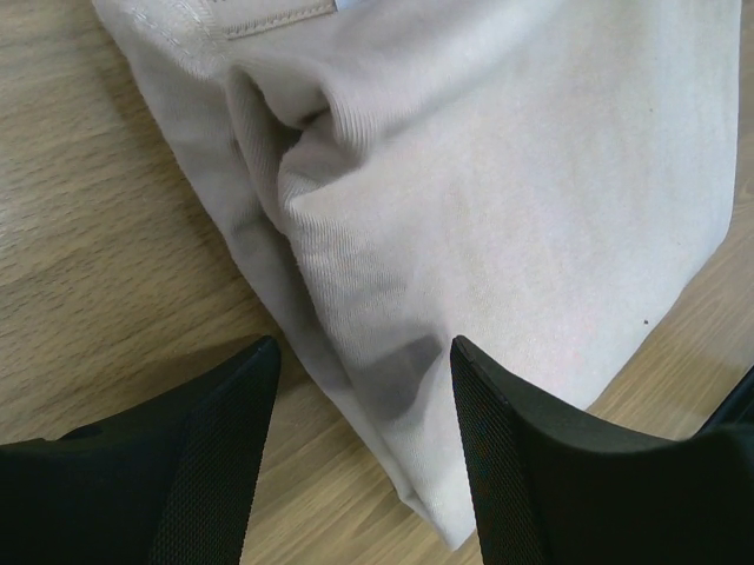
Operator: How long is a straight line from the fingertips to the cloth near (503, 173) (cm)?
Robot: Around 7.8 centimeters
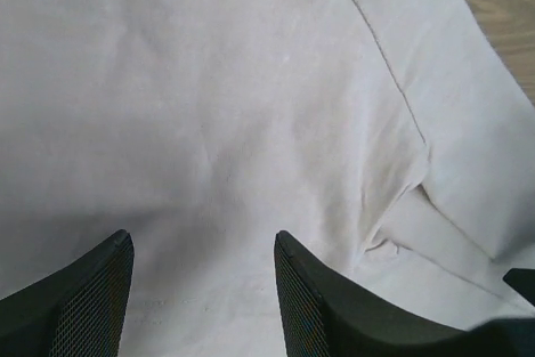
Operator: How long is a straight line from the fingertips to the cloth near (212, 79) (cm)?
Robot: Around 6.2 centimeters
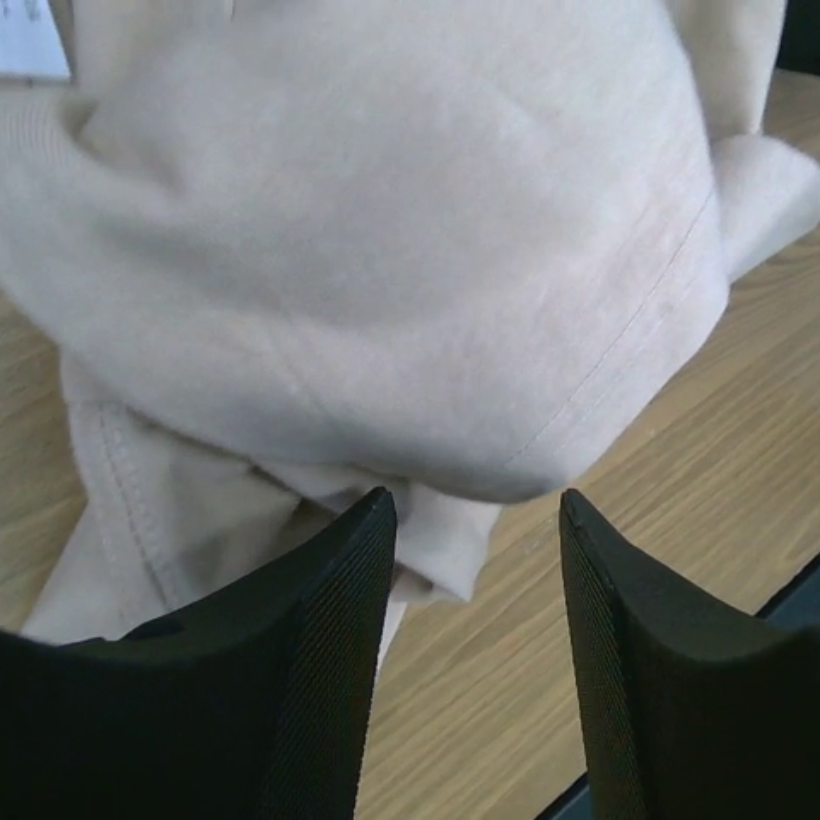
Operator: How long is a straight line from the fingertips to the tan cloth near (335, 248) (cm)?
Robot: Around 6.8 centimeters
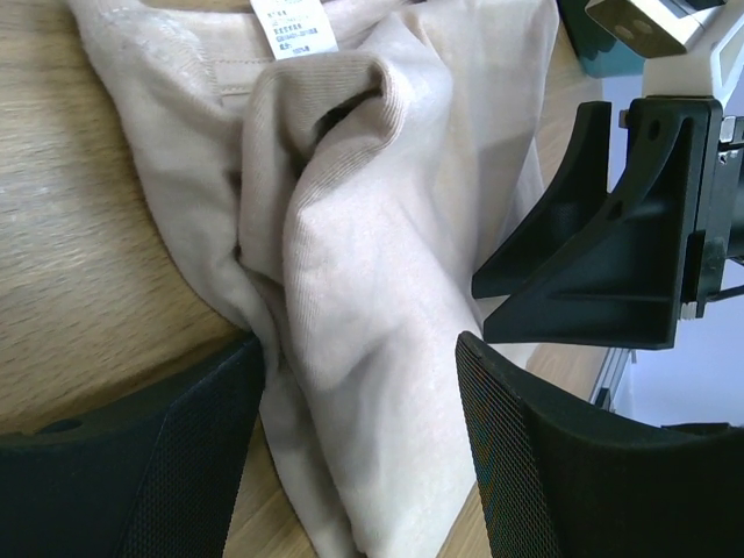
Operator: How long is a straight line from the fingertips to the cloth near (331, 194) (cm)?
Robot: Around 5.0 centimeters
